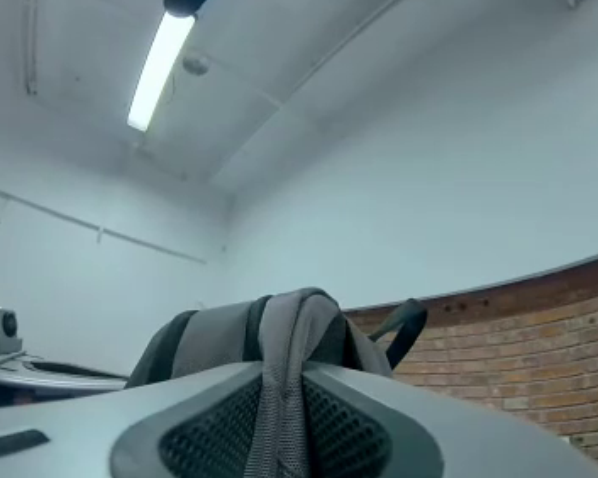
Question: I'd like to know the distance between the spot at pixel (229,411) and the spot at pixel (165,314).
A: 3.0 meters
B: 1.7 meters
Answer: A

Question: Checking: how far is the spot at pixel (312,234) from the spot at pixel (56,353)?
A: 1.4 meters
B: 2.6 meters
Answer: B

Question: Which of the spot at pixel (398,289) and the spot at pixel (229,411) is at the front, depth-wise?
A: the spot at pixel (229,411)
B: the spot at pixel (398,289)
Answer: A

